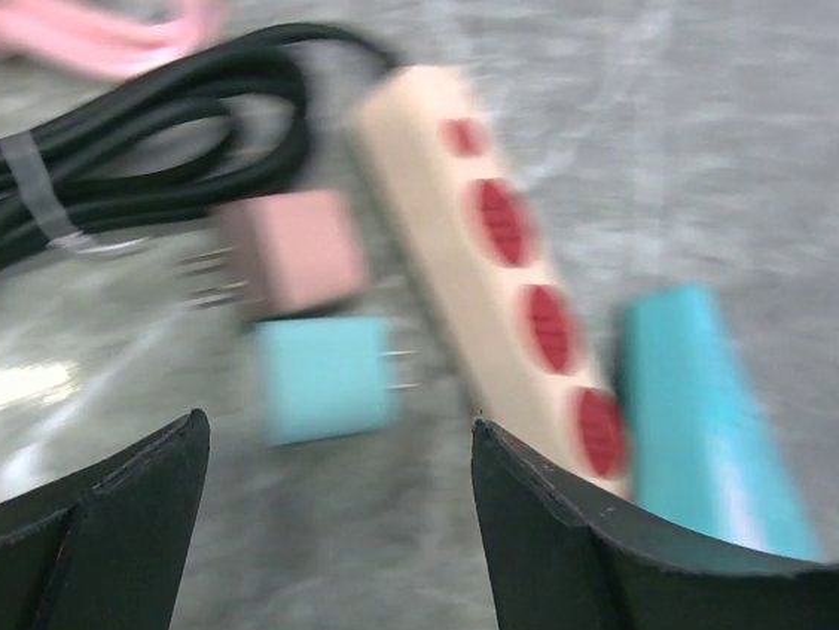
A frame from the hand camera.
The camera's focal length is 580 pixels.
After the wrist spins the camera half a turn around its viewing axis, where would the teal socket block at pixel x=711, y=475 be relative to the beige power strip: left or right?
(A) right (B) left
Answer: (B)
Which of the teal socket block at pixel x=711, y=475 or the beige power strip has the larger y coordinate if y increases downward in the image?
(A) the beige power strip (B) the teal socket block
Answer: (B)
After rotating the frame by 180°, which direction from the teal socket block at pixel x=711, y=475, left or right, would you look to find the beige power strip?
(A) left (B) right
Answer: (B)
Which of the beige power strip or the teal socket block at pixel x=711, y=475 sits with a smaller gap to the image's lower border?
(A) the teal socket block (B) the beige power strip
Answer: (A)
